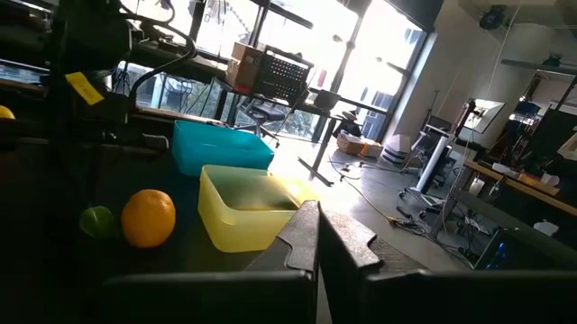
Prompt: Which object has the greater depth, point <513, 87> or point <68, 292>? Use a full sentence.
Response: Seen from the camera, of point <513, 87> and point <68, 292> the further one is point <513, 87>.

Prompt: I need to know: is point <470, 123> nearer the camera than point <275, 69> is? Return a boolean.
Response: false

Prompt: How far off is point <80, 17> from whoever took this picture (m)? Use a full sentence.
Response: The distance from the camera to point <80, 17> is 0.30 meters.

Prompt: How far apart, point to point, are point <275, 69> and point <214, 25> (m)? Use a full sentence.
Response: The direct distance between point <275, 69> and point <214, 25> works out to 1.21 meters.

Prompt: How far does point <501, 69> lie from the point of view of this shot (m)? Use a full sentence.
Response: The distance from the camera to point <501, 69> is 4.69 meters.

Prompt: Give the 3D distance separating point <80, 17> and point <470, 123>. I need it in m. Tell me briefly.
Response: Straight-line distance, point <80, 17> to point <470, 123>: 3.33 meters.

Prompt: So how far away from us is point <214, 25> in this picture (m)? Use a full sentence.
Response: In this image, the depth of point <214, 25> is roughly 3.02 meters.

